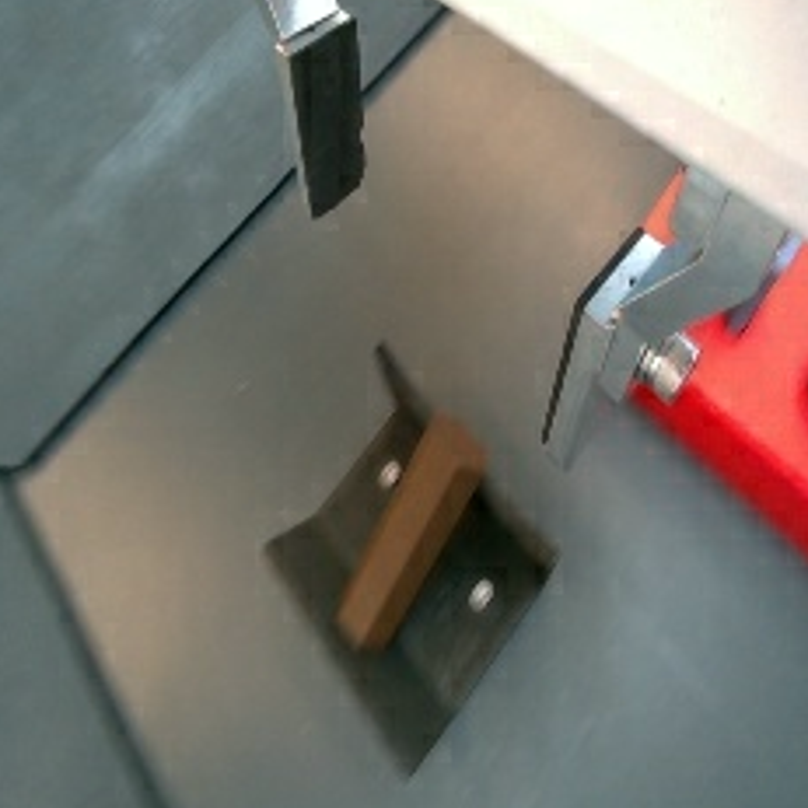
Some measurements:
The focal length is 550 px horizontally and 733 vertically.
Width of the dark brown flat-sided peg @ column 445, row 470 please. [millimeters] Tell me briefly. Looks like 32 millimetres.
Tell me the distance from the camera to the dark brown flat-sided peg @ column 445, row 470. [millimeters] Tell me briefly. Roughly 251 millimetres from the viewpoint.
